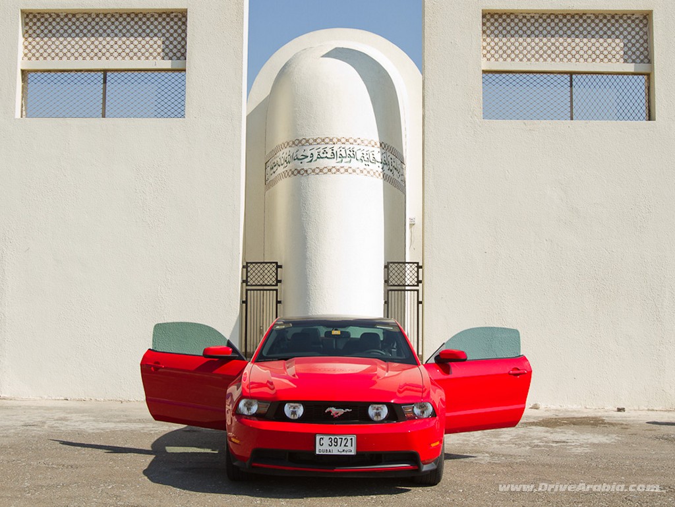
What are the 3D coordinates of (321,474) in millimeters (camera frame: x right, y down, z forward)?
(-107, 1458, 5133)

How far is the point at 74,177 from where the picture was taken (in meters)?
11.1

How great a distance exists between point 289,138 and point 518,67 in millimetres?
3570

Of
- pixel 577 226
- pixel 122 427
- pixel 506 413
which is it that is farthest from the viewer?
pixel 577 226

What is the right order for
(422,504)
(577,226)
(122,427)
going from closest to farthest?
(422,504) < (122,427) < (577,226)

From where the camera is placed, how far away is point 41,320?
10.9m

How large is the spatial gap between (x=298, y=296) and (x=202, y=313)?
145 centimetres

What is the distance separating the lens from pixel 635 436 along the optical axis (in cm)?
841

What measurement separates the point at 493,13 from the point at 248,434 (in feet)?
27.2

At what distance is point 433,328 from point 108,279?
4570mm

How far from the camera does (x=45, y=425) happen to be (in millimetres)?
8602

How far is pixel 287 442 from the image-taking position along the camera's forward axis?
202 inches

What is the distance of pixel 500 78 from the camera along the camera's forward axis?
11359 millimetres

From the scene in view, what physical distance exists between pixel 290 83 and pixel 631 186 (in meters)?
5.38

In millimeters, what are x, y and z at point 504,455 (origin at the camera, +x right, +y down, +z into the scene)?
(1524, 1840, 7090)

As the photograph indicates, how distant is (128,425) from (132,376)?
2.08 metres

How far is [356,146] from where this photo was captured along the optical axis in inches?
460

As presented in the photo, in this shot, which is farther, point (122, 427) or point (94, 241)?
point (94, 241)

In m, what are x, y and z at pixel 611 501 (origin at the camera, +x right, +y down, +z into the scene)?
(1.85, 1.67, 5.25)

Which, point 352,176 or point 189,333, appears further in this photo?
point 352,176

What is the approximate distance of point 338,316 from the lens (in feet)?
22.6

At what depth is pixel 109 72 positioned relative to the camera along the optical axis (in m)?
11.6

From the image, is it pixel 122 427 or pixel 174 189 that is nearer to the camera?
pixel 122 427
